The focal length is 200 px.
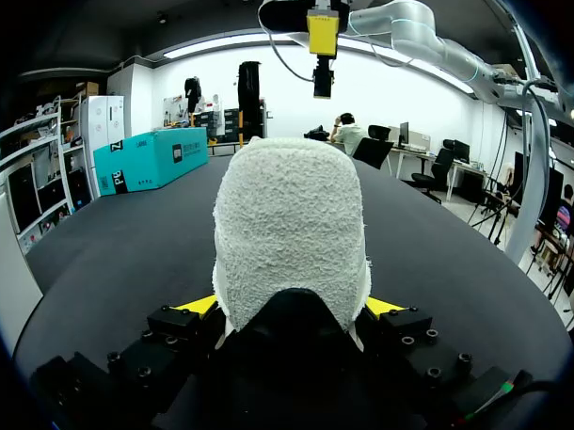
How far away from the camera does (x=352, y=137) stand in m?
2.186

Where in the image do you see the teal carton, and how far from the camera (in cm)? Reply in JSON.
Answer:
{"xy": [147, 156], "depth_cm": 40.9}

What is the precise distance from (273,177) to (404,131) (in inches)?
134.81

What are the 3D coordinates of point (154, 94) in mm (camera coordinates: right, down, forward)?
(-2499, -2302, 2617)

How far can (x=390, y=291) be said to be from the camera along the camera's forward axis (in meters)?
0.150

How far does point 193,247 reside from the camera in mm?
211

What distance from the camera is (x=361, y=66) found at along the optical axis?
253.1cm

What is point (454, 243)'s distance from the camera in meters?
0.217

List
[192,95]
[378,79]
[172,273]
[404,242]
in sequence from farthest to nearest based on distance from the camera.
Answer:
[378,79], [192,95], [404,242], [172,273]

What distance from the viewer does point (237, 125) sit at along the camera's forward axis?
2.548 m

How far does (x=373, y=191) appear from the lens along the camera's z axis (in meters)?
0.423

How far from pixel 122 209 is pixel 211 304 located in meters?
0.412

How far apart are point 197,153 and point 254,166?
723 millimetres

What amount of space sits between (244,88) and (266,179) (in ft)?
8.053

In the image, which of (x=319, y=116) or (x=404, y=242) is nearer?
(x=404, y=242)

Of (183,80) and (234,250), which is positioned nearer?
(234,250)

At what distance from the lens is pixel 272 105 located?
2818 mm

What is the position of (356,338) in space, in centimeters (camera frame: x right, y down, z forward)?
(3.3, 5.9, 7.8)
